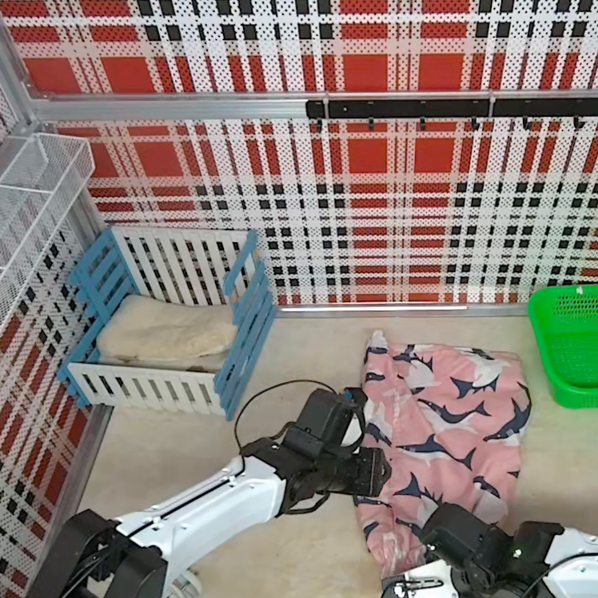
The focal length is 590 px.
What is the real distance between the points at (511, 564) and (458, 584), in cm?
14.7
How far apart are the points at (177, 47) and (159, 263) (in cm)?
42.3
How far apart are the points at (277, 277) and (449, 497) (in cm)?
60.2
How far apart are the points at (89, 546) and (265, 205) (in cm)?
78.0
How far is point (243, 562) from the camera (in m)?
0.888
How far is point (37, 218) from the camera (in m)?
0.774
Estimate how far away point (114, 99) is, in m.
0.915
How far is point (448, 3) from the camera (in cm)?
81.9
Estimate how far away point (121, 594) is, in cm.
44.0
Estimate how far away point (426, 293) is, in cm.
127.8
